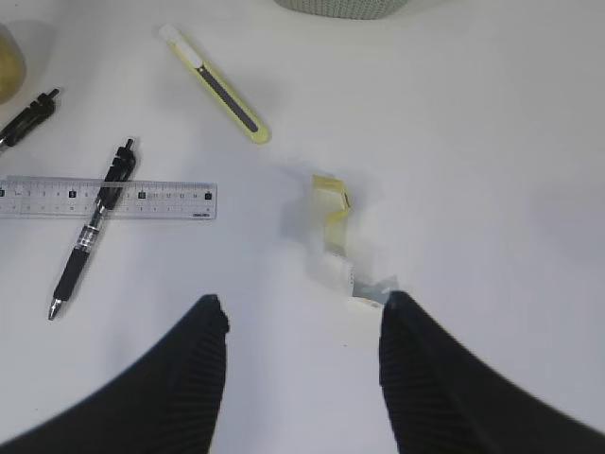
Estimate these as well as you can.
If the ruler at (25, 196) and the pen at (125, 161) were packed into a tray keeping their left-to-right order from the photo, which end would the pen at (125, 161) go in, right or left?
right
If the pen at (125, 161) got shoved toward the ruler at (25, 196), would it move to the right from the camera's view?
no
